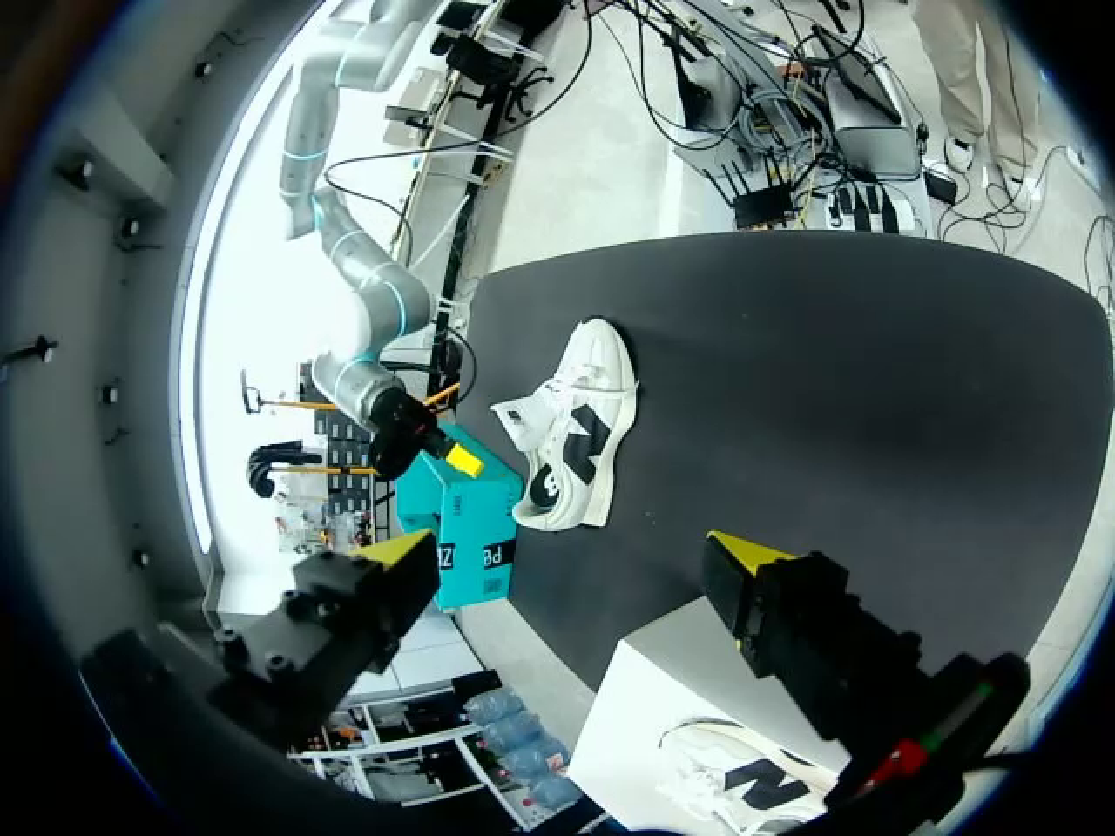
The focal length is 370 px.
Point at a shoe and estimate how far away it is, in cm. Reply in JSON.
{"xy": [565, 425], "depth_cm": 44.5}
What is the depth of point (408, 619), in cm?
8.0
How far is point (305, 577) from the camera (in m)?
0.060
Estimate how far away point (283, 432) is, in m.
2.450
